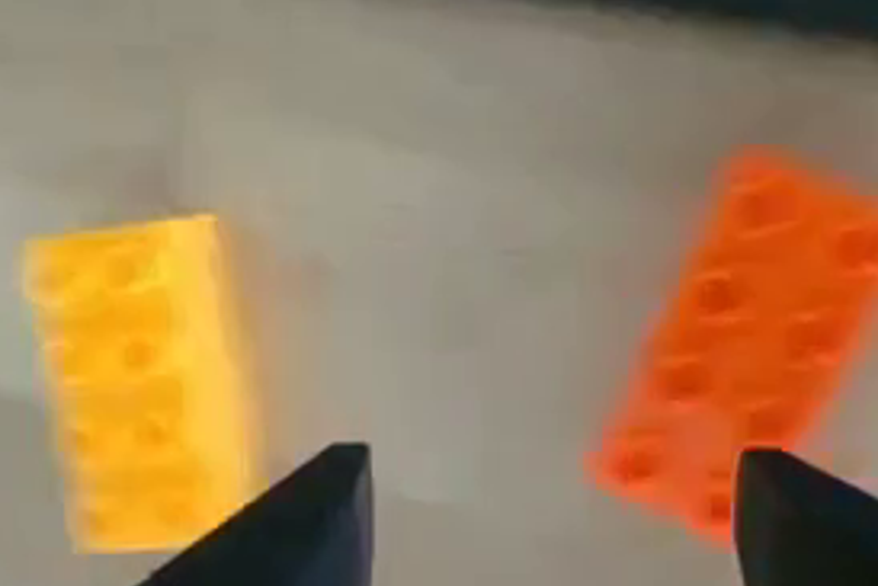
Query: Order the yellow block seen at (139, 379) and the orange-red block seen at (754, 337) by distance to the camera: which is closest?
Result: orange-red block
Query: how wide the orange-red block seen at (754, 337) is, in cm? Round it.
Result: 3
